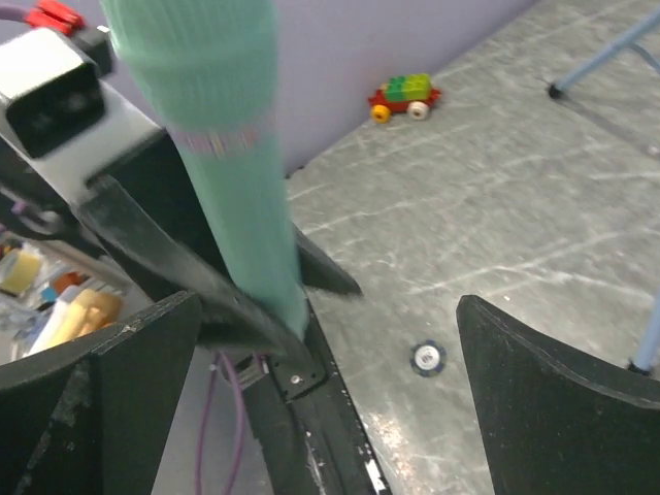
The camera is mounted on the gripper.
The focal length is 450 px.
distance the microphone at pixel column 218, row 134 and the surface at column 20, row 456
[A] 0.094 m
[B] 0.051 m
A
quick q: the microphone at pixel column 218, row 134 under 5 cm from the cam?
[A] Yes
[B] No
B
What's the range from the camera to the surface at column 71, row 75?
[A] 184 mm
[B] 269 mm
A
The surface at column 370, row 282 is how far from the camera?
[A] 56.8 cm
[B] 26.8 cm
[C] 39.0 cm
A
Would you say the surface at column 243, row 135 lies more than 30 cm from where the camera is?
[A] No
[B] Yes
A
